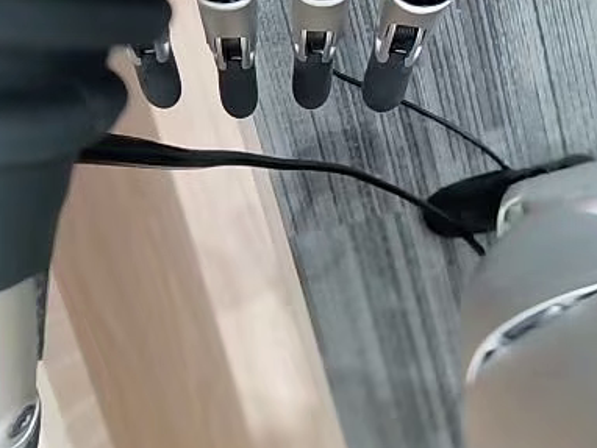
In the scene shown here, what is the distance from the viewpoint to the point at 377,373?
706 mm

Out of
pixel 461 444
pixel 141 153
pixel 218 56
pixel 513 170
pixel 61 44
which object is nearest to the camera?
pixel 61 44

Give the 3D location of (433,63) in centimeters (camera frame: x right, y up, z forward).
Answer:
(15.4, 19.0, 61.7)

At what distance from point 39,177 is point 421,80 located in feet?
2.039

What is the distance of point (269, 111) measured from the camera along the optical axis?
668 mm

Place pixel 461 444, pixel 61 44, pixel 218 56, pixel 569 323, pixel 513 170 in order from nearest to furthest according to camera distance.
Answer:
pixel 61 44 < pixel 218 56 < pixel 569 323 < pixel 513 170 < pixel 461 444

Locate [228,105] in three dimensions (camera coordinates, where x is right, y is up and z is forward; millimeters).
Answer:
(-29, 49, 199)

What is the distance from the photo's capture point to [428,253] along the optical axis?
2.169 feet

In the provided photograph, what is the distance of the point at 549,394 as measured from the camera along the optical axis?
0.176 metres

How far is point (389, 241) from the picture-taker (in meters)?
0.669

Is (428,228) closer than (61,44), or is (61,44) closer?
(61,44)

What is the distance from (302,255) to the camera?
696 mm

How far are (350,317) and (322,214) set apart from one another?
0.480 ft

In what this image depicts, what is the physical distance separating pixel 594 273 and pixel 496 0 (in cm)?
47.1

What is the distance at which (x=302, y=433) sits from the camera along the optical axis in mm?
669

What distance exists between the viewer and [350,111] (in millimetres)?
647

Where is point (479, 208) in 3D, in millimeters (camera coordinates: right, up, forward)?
(203, 19, 621)

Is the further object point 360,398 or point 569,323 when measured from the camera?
point 360,398

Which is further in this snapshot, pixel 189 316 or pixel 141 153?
pixel 189 316

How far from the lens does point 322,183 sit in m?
0.672

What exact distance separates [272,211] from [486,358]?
46.3 cm

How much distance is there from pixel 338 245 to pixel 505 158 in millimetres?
219

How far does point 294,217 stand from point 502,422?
51.3 cm
